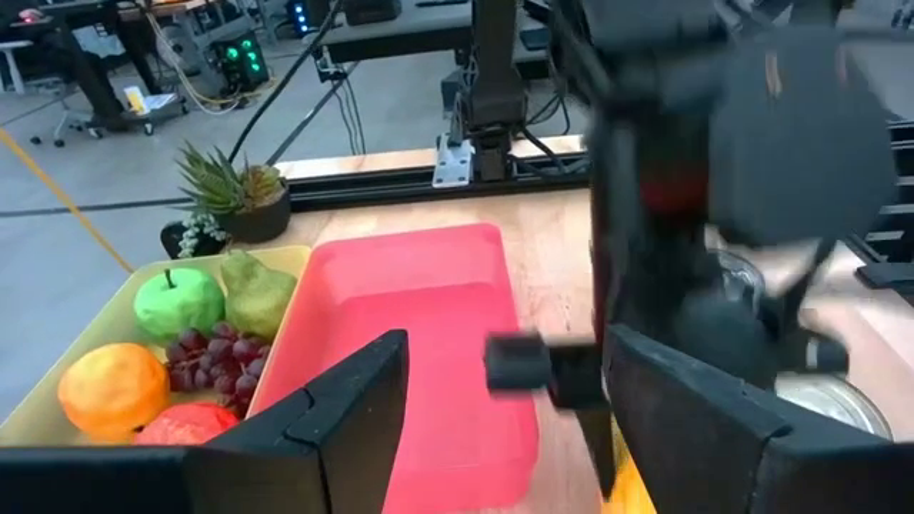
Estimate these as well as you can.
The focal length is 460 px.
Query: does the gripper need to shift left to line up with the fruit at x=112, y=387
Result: Yes.
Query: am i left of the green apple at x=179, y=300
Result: No.
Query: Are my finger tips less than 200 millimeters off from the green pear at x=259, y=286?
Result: No.
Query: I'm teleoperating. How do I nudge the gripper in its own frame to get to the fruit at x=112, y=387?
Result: Left by 277 millimeters, down by 154 millimeters and forward by 198 millimeters.
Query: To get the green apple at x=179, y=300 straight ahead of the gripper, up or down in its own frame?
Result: Down.
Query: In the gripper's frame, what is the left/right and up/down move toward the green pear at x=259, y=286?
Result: Left by 195 millimeters and down by 109 millimeters.
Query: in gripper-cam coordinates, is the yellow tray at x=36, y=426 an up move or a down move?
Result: Down.
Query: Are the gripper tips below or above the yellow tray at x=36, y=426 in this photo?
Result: Above.
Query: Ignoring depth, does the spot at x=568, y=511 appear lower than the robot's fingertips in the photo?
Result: Yes.
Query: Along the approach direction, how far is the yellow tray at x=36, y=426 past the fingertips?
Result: 193 millimeters.
